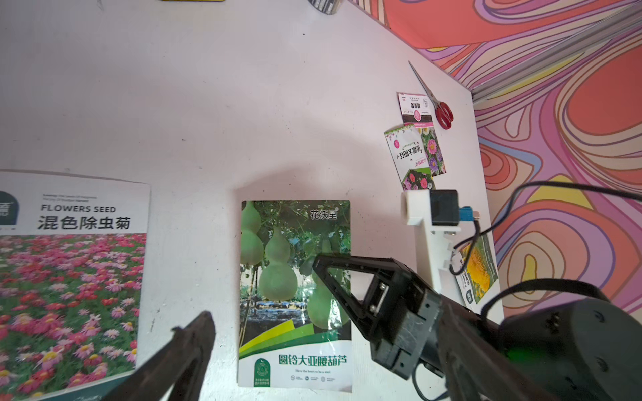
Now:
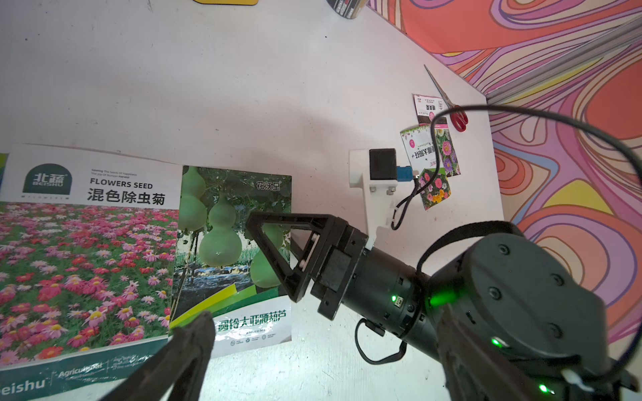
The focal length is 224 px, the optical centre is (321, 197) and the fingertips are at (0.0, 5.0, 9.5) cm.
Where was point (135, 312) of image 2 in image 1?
[97, 348]
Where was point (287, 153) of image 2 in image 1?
[265, 161]
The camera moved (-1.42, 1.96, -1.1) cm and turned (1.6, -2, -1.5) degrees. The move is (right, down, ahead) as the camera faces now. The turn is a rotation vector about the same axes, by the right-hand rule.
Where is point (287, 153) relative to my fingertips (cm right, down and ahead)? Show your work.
Match in image 1: (265, 161)
Lens distortion: small
Corrected for the turn = (265, 161) rotated by (-1.6, 2, 1.5) degrees = (274, 166)
Parallax in x = 274 - 287 = -13 px
Pixels from centre = 274 - 321 = -47 px
Depth = (focal length · move right - pixels from centre · move ahead) / parallax = (224 · (-1.42) - (-47) · (-1.1)) / (-13) = (-318.08 - 51.7) / (-13) = -369.78 / (-13) = 28.4 cm
Right of the camera ≈ -4.4 cm
Down from the camera ≈ -5.3 cm
From the fingertips = (right, down, depth) - fingertips = (-4.4, -5.3, 28.4) - (0.0, 5.0, 9.5) = (-4.4, -10.3, 18.9) cm
Between the fingers? no
